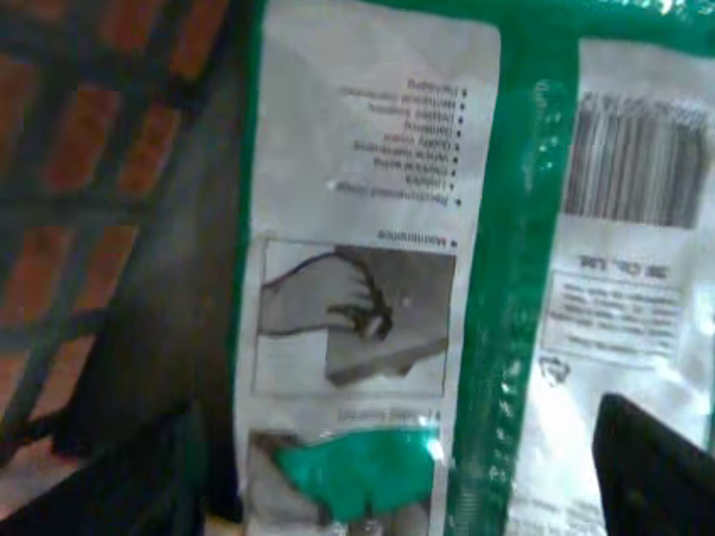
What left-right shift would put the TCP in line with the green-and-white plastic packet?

28 mm right, more or less.

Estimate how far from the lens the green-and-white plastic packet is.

I'd say 140 mm.

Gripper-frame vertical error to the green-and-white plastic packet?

36 mm up.

